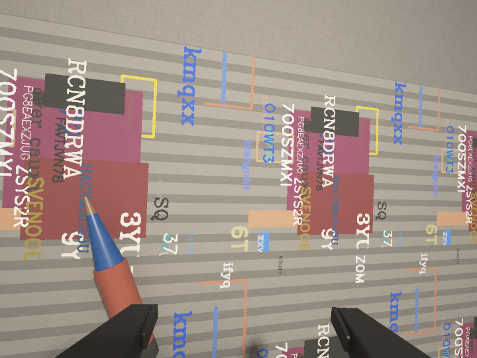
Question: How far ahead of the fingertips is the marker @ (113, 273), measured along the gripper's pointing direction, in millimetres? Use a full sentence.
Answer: The along-axis distance from the fingertips to the marker @ (113, 273) works out to 41 millimetres.

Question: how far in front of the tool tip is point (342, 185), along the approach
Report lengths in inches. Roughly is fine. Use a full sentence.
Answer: In the pointing direction, the distance still to close between the jaws and point (342, 185) is 4 inches.

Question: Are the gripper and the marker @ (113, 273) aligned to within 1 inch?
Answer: Nope.

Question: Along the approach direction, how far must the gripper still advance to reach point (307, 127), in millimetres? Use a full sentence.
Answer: The fingertips would draw even with point (307, 127) after a forward move of 112 millimetres.

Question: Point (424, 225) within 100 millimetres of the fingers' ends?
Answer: Nope.

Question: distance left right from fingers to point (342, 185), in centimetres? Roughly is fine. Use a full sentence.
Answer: To be in line with point (342, 185), the fingertips should slide 7 centimetres to the right.

